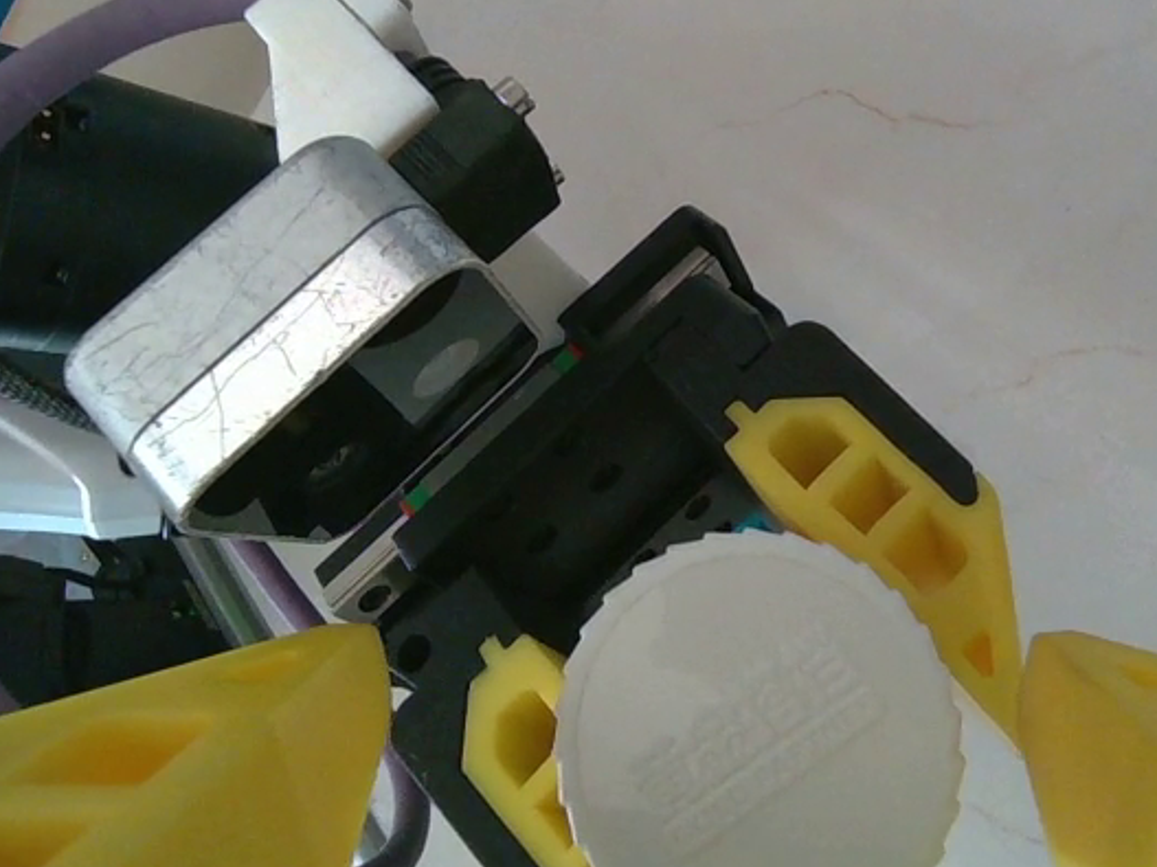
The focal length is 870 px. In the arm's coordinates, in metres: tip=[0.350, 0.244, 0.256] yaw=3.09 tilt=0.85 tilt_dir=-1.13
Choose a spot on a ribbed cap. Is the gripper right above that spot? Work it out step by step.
Ribbed cap: at (762, 736)
Spot straight below the gripper: (704, 668)
Error right in the picture: about 0.007 m
Error up in the picture: about -0.006 m
Picture right, in the arm's axes = (cos(yaw), sin(yaw)) = (cos(3.09), sin(3.09)) = (-0.999, 0.052)
Picture up, in the arm's axes = (-sin(yaw), cos(yaw)) = (-0.052, -0.999)
Move = error right * picture right + error up * picture up = 0.007 * (-0.999, 0.052) + (-0.006) * (-0.052, -0.999) = (-0.007, 0.006) m
New position = tip + move = (0.350, 0.244) + (-0.007, 0.006) = (0.343, 0.250) m
Length of the move = sqrt((-0.007)^2 + 0.006^2) = 0.009 m
Lined up (within 0.02 m)? 0.009 < 0.02, so yes
